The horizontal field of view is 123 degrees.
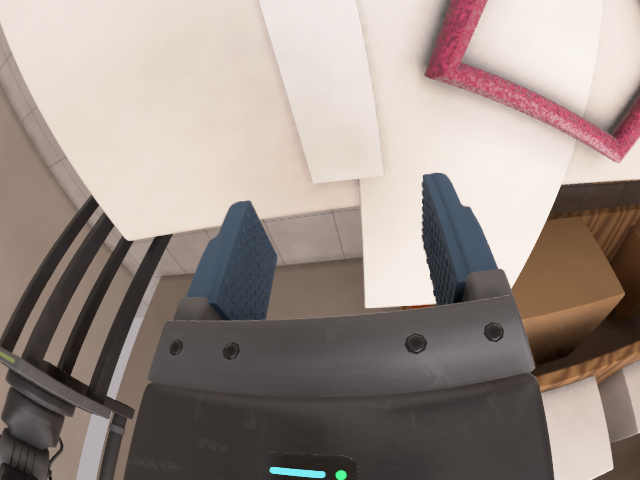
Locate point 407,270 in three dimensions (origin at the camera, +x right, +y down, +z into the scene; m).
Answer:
(0.081, 0.028, 0.269)

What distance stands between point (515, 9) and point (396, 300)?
27.9 centimetres

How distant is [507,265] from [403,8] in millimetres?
247

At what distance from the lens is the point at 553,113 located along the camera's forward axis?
0.127m

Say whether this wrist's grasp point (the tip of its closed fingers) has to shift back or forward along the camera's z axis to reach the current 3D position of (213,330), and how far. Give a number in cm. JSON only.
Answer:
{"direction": "back", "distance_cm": 5.8}

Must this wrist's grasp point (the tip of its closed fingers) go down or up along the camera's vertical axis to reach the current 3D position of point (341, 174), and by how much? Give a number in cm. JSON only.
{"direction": "up", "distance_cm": 3.5}

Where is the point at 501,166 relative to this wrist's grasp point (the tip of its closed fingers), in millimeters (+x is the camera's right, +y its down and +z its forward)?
(120, -43, 50)

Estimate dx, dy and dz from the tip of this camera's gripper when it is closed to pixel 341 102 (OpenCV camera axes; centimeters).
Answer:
(0.3, -7.1, 3.0)

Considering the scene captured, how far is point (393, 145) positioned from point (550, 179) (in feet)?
0.440

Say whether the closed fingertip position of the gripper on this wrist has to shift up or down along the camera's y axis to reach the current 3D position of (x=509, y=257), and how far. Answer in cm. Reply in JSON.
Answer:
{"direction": "down", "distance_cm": 2.6}

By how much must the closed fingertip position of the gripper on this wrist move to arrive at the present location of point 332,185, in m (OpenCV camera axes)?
(0.000, -0.030, 0.079)

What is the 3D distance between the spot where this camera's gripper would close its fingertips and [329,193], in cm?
8.8

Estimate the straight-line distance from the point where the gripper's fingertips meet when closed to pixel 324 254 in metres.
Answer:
1.257

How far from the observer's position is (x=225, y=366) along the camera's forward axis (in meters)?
0.065

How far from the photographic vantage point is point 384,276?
0.277 metres

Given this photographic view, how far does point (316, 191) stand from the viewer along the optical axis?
21.4 cm

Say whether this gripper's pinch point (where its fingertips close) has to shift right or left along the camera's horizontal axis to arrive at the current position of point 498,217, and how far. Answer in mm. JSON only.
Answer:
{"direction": "right", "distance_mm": 137}

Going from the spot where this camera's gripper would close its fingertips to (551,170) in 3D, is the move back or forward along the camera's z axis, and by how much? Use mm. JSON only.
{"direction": "forward", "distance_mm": 46}

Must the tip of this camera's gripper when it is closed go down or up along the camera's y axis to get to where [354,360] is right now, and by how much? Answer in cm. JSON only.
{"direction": "down", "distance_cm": 3.4}

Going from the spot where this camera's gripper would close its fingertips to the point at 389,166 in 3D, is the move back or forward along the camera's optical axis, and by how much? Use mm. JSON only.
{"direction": "forward", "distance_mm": 61}
